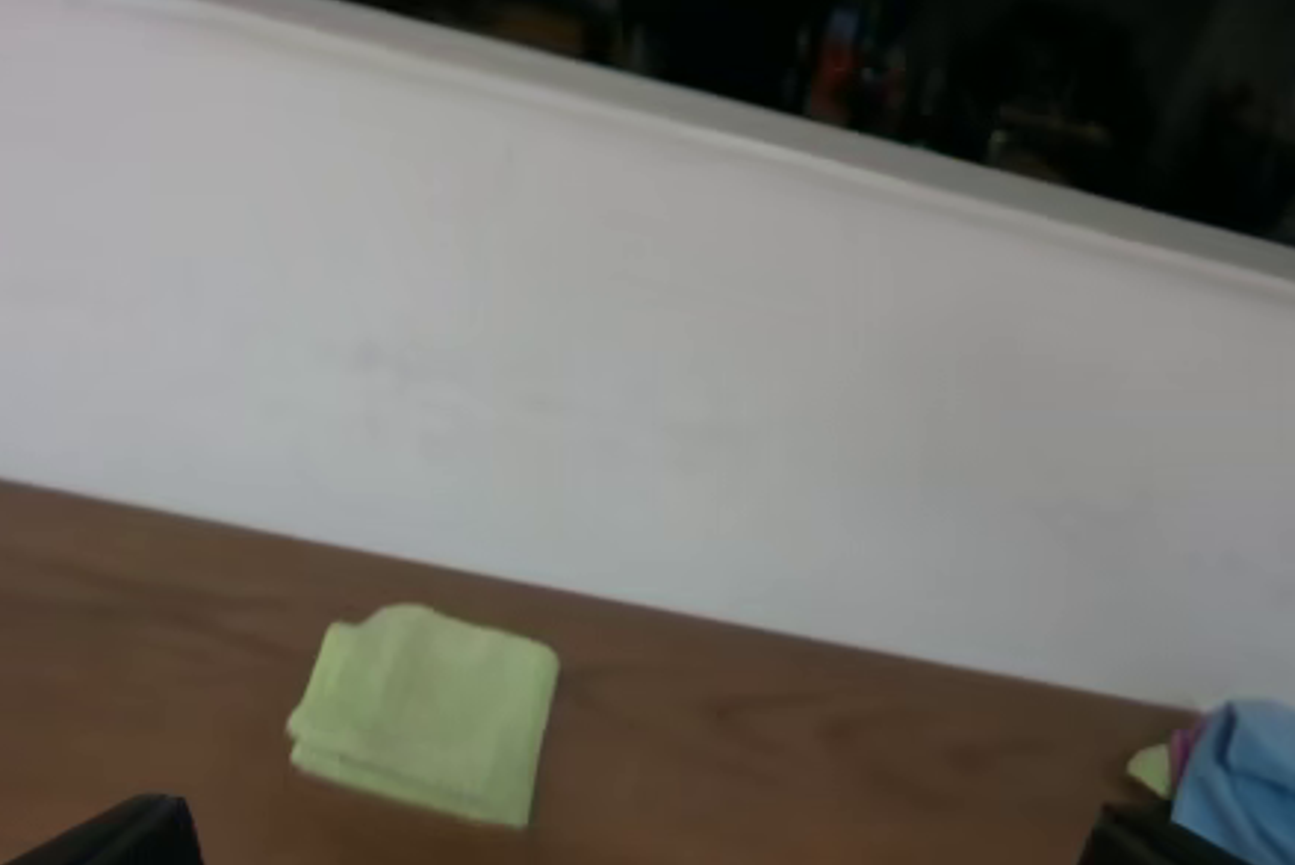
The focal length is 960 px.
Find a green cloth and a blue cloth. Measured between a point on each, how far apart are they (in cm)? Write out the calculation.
Green cloth: pixel (417, 724), depth ≈ 60.5 cm
Blue cloth: pixel (1293, 795), depth ≈ 66.4 cm
Difference in the image plane ≈ 60.3 cm
Depth difference = 66.4 - 60.5 = 5.9 cm
Total distance = √(difference in the image plane² + depth difference²) = √(60.3² + 5.9²) = 60.6 cm
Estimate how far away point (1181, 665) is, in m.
0.861
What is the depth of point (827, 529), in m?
0.793
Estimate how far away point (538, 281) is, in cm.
69.3
